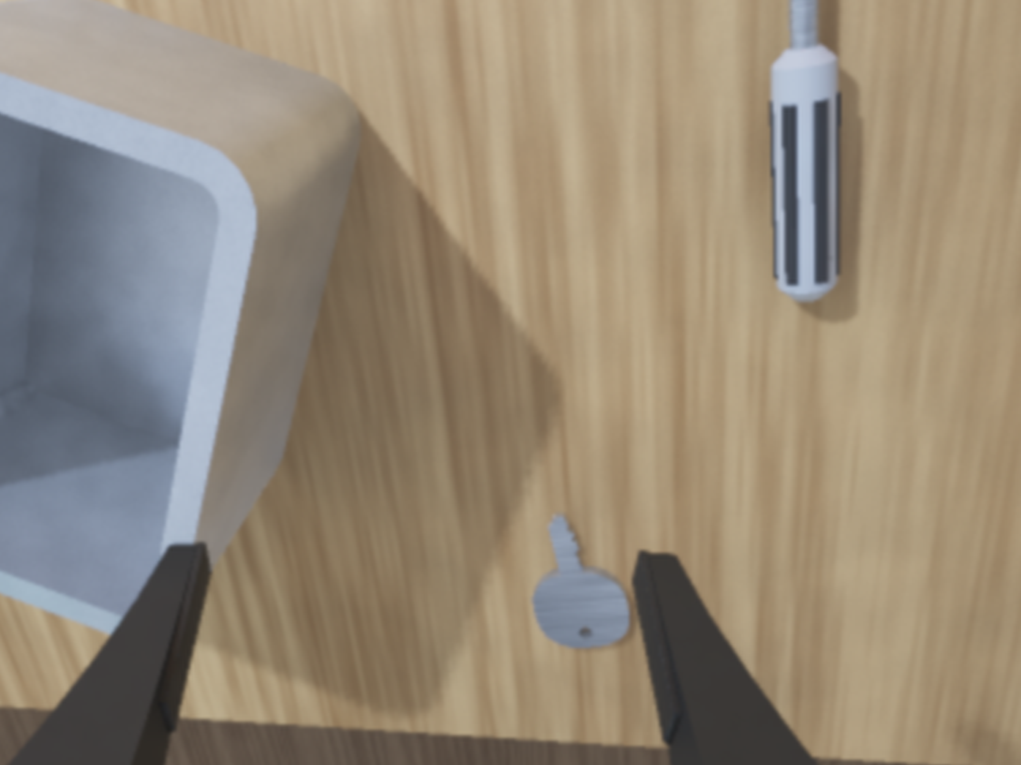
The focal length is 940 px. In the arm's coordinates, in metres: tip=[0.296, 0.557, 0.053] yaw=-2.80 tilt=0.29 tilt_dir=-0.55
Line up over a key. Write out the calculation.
Key: pixel (578, 597)
Going straight down, the gripper lands at: (506, 299)
Offset right in the picture: about 0.028 m
Offset up in the picture: about -0.089 m
Picture right, in the arm's axes = (cos(yaw), sin(yaw)) = (cos(-2.80), sin(-2.80)) = (-0.942, -0.335)
Picture up, in the arm's axes = (-sin(yaw), cos(yaw)) = (0.335, -0.942)
Move = offset right * picture right + offset up * picture up = 0.028 * (-0.942, -0.335) + (-0.089) * (0.335, -0.942) = (-0.056, 0.074) m
Goal = tip + move = (0.296, 0.557) + (-0.056, 0.074) = (0.240, 0.631) m
Distance to move = sqrt((-0.056)^2 + 0.074^2) = 0.093 m
Already lined up (within 0.02 m)? 0.093 >= 0.02, so no
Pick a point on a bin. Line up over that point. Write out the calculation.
Bin: pixel (63, 287)
Going straight down, the gripper lands at: (506, 299)
Offset right in the picture: about -0.123 m
Offset up in the picture: about -0.006 m
Picture right, in the arm's axes = (cos(yaw), sin(yaw)) = (cos(-2.80), sin(-2.80)) = (-0.942, -0.335)
Picture up, in the arm's axes = (-sin(yaw), cos(yaw)) = (0.335, -0.942)
Move = offset right * picture right + offset up * picture up = -0.123 * (-0.942, -0.335) + (-0.006) * (0.335, -0.942) = (0.114, 0.047) m
Goal = tip + move = (0.296, 0.557) + (0.114, 0.047) = (0.410, 0.604) m
Distance to move = sqrt(0.114^2 + 0.047^2) = 0.123 m
Already lined up (within 0.02 m)? 0.123 >= 0.02, so no
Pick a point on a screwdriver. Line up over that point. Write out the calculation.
Screwdriver: pixel (804, 80)
Going straight down, the gripper lands at: (506, 299)
Offset right in the picture: about 0.060 m
Offset up in the picture: about 0.057 m
Picture right, in the arm's axes = (cos(yaw), sin(yaw)) = (cos(-2.80), sin(-2.80)) = (-0.942, -0.335)
Picture up, in the arm's axes = (-sin(yaw), cos(yaw)) = (0.335, -0.942)
Move = offset right * picture right + offset up * picture up = 0.060 * (-0.942, -0.335) + 0.057 * (0.335, -0.942) = (-0.037, -0.074) m
Goal = tip + move = (0.296, 0.557) + (-0.037, -0.074) = (0.259, 0.483) m
Distance to move = sqrt((-0.037)^2 + (-0.074)^2) = 0.083 m
Already lined up (within 0.02 m)? 0.083 >= 0.02, so no
